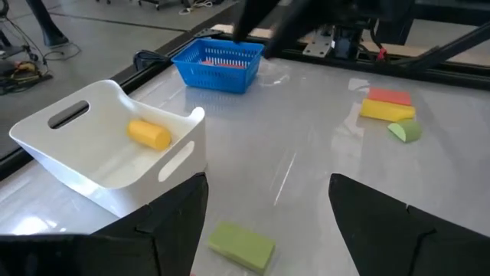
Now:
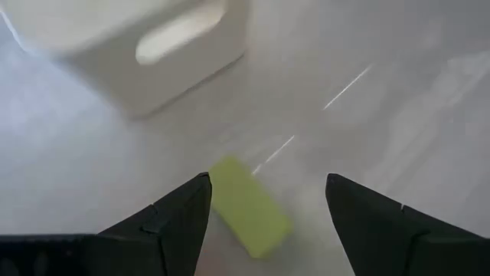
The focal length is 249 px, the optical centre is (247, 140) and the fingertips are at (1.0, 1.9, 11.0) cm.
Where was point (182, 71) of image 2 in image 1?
[177, 184]
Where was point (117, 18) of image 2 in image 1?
[150, 162]
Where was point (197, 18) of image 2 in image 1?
[182, 153]
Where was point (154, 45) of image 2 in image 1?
[164, 171]
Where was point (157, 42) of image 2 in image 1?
[165, 170]
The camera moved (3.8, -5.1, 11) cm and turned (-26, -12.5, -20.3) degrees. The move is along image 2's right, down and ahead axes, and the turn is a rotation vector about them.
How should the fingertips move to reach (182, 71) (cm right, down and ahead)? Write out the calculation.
In image 1: (177, 184)
Lens distortion: small
Corrected for the turn = (177, 184) rotated by (26, 12.5, 20.3) degrees = (241, 53)
Parallax in x = 241 - 182 = 59 px
Pixels from centre = 241 - 247 = -6 px
Depth = (focal length × move right - pixels from centre × move ahead) / parallax = (249 × 3.8 - (-6) × 11) / 59 = (946.2 - (-66)) / 59 = 1012.2 / 59 = 17.2 cm
Right of the camera = (x - centre x) × depth / focal length = (182 - 247) × 17.2 / 249 = -4.5 cm
Down from the camera = (y - centre y) × depth / focal length = (71 - 140) × 17.2 / 249 = -4.8 cm
Offset = (right, down, depth) - fingertips = (-4.5, -4.8, 17.2) - (1.0, 1.9, 11.0) = (-5.5, -6.7, 6.2) cm
Between the fingers? no
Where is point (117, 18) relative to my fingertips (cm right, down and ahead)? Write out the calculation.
In image 1: (150, 162)
Lens distortion: small
Corrected for the turn = (150, 162) rotated by (26, 12.5, 20.3) degrees = (221, 21)
Parallax in x = 221 - 117 = 104 px
Pixels from centre = 221 - 247 = -26 px
Depth = (focal length × move right - pixels from centre × move ahead) / parallax = (249 × 3.8 - (-26) × 11) / 104 = (946.2 - (-286)) / 104 = 1232.2 / 104 = 11.8 cm
Right of the camera = (x - centre x) × depth / focal length = (117 - 247) × 11.8 / 249 = -6.2 cm
Down from the camera = (y - centre y) × depth / focal length = (18 - 140) × 11.8 / 249 = -5.8 cm
Offset = (right, down, depth) - fingertips = (-6.2, -5.8, 11.8) - (1.0, 1.9, 11.0) = (-7.2, -7.7, 0.8) cm
Between the fingers? no
